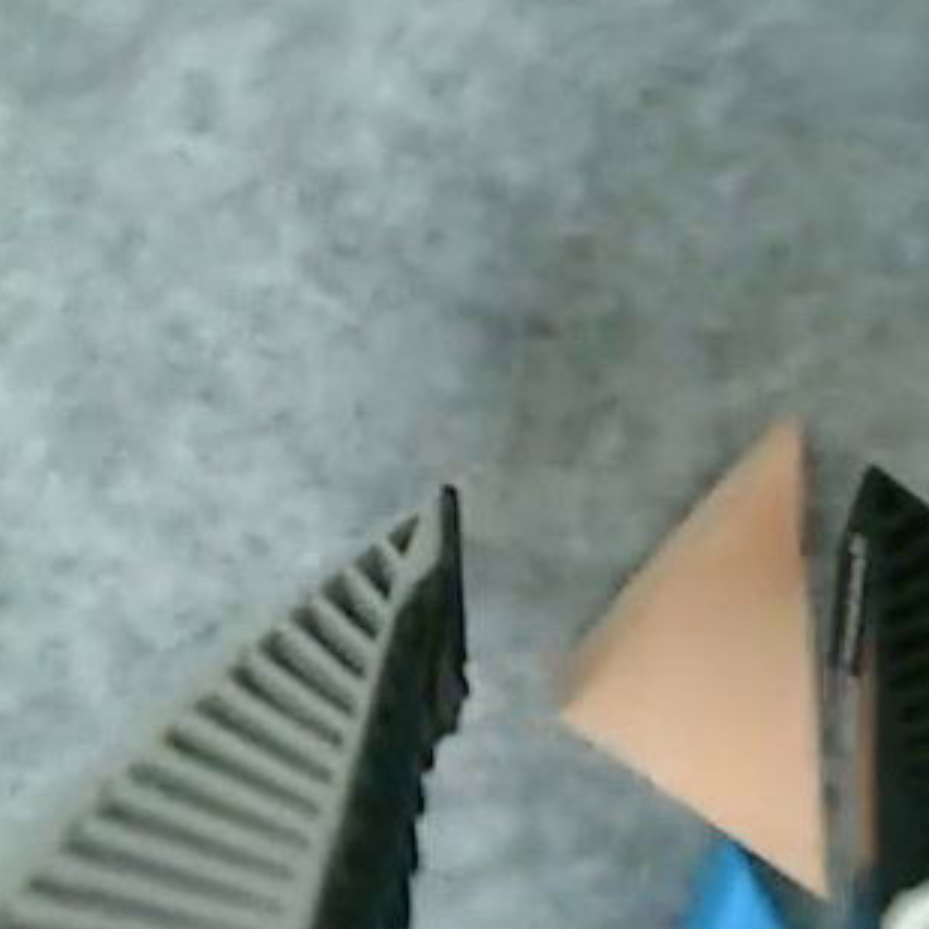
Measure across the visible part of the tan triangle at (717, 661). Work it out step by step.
Actual size ≈ 2.5 cm
Edge pixels: (562, 669), (814, 657)
Size in pixels = √((814 - 562)² + (669 - 657)²) = 252 px
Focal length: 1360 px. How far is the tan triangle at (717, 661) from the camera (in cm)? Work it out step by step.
Distance from the camera = focal length × actual size / size in pixels = 1360 × 2.5 / 252 = 13.5 cm
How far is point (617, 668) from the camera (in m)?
0.13
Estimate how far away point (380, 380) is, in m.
0.13
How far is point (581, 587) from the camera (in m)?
0.14
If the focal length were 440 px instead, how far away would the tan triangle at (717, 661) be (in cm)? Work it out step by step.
Distance from the camera = focal length × actual size / size in pixels = 440 × 2.5 / 252 = 4.4 cm
